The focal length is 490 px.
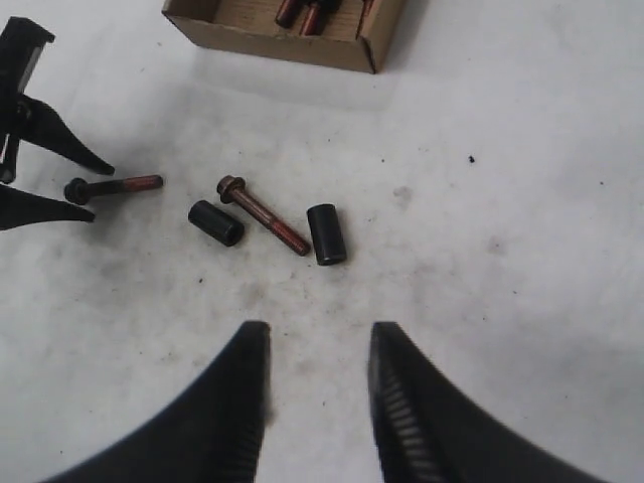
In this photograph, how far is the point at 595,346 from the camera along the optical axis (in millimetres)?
240

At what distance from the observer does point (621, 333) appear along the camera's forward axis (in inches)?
9.33

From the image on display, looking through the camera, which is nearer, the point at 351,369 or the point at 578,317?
the point at 578,317

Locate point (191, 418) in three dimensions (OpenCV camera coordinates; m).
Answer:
(-0.020, 0.030, 0.075)

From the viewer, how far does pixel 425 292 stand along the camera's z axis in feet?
0.90

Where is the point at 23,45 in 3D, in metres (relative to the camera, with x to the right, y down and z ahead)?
(-0.177, -0.102, 0.293)

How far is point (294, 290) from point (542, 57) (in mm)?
197

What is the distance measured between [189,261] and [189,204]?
4.0 centimetres

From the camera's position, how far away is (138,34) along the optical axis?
0.40 metres

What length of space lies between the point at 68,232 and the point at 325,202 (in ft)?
0.67

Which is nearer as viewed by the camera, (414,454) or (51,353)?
(414,454)

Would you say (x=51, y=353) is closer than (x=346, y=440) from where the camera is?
No

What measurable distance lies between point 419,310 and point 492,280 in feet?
0.14

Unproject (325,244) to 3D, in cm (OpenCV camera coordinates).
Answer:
(0.1, 1.4, 28.4)

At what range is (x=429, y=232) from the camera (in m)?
0.28

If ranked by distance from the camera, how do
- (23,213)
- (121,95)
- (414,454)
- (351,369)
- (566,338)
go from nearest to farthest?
(414,454) → (566,338) → (351,369) → (23,213) → (121,95)

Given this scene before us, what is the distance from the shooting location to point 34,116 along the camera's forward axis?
0.30 meters

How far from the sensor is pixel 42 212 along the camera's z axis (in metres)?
0.32

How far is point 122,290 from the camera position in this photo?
0.34 metres

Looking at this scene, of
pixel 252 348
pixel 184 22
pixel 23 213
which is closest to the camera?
pixel 252 348

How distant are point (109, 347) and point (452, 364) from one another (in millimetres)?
226

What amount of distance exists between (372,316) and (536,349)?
0.09 meters

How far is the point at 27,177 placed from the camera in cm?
40.3
